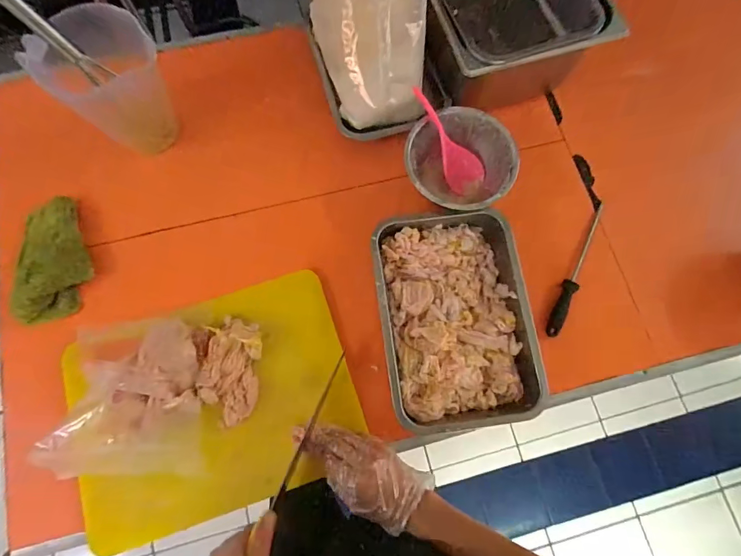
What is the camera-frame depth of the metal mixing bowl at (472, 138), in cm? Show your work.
Edges: (403, 158), (520, 158)
True size parallel to the image plane ~ 18.9 cm
Size in the image = 520 - 403 = 117 px
Focal length ~ 400 px
Distance from the camera = focal length * true size / size in the image = 400 * 18.9 / 117 = 64.6 cm
